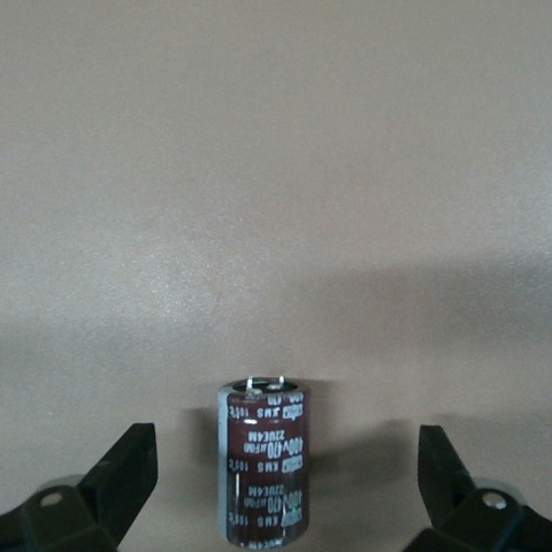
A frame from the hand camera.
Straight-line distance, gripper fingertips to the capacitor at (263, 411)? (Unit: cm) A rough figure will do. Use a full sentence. The capacitor is located 4 cm from the end effector's fingertips.
